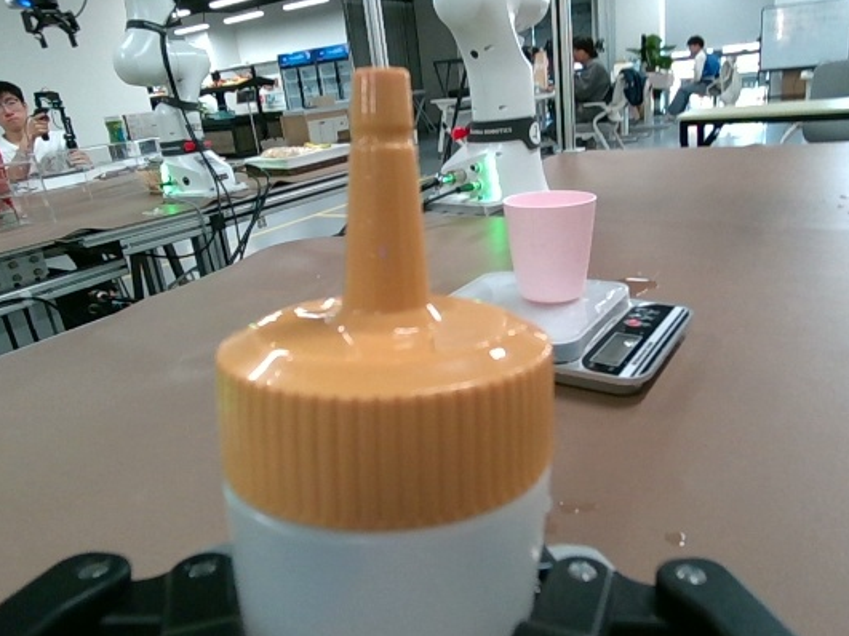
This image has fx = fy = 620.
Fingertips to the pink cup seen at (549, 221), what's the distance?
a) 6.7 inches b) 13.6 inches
b
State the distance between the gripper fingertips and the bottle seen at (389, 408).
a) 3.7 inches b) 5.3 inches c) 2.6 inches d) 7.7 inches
a
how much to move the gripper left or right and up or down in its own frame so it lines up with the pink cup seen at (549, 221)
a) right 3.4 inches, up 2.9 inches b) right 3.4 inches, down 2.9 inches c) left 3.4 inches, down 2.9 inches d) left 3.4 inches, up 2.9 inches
a
